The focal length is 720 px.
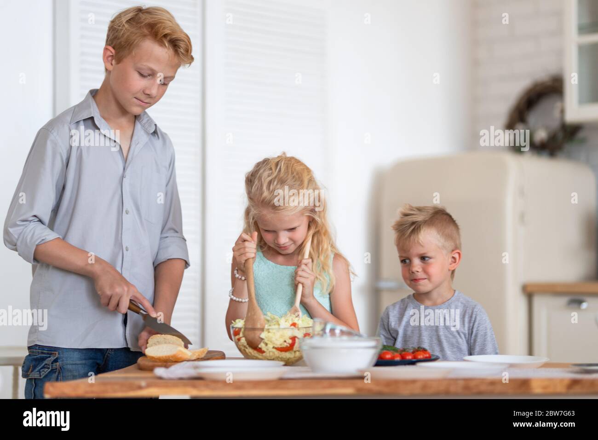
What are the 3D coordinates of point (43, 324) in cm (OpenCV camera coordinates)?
(-61, 25, 171)

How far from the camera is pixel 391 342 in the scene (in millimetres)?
2010

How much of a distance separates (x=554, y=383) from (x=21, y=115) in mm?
2129

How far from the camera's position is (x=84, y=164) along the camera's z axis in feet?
5.72

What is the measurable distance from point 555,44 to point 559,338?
1681 millimetres

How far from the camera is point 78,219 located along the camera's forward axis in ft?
5.72

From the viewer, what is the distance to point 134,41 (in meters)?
1.73

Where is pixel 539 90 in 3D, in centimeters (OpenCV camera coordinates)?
(131, -70, 391)

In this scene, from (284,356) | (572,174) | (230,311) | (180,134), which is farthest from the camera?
(572,174)

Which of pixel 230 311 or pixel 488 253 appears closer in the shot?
pixel 230 311

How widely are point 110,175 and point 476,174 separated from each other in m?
2.04

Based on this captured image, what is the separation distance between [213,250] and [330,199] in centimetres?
72

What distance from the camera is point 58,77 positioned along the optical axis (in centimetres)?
268

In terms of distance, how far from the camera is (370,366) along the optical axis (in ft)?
4.07

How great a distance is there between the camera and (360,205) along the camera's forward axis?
12.1 ft

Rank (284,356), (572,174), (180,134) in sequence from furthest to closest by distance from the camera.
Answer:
(572,174), (180,134), (284,356)

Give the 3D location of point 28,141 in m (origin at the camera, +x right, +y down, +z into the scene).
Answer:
(-0.98, -0.29, 2.60)

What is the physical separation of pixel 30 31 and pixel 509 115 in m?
2.58

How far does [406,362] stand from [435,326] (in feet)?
1.89

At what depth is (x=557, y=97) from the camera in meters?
3.88

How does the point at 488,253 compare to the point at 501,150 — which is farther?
the point at 501,150

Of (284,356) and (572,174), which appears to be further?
(572,174)

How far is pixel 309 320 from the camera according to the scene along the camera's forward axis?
1.45 m
